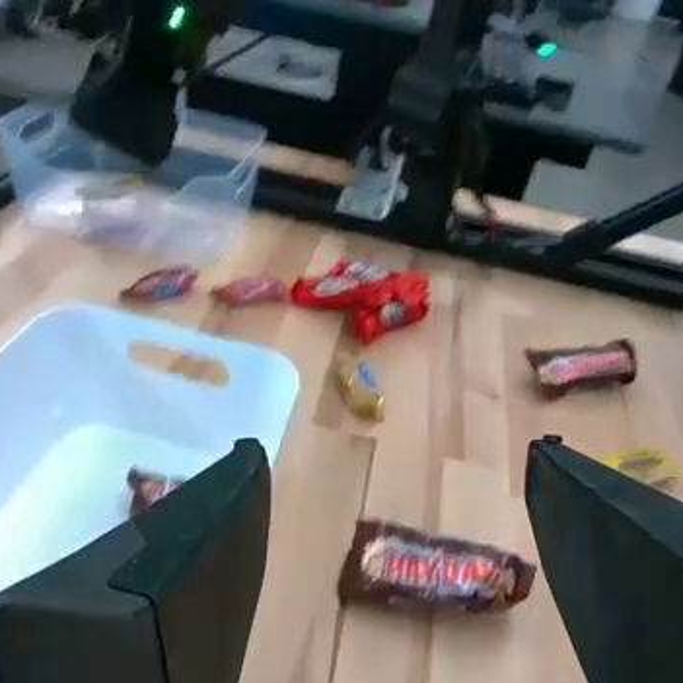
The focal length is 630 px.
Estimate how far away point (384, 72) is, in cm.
86.4
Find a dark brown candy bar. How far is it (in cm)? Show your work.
Pixel: (409, 571)
Edges: (347, 560), (531, 577)
Size in the image = √((531 - 347)² + (577 - 560)²) = 185 px
True size ≈ 9.0 cm
Distance from the camera = focal length · true size / size in the image = 630 · 9.0 / 185 = 30.6 cm
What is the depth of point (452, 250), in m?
0.622
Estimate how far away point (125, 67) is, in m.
0.374
